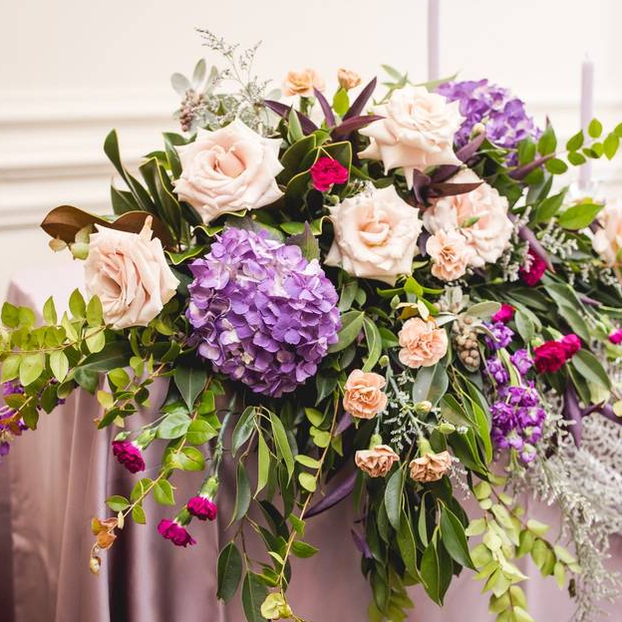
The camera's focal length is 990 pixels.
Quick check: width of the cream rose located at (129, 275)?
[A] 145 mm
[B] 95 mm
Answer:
B
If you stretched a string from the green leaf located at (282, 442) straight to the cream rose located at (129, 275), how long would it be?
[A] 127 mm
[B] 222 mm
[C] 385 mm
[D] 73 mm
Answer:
B
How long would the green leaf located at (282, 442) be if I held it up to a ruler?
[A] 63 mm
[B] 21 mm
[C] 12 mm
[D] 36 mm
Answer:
A
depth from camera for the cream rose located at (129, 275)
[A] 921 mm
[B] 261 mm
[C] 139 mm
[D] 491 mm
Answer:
A
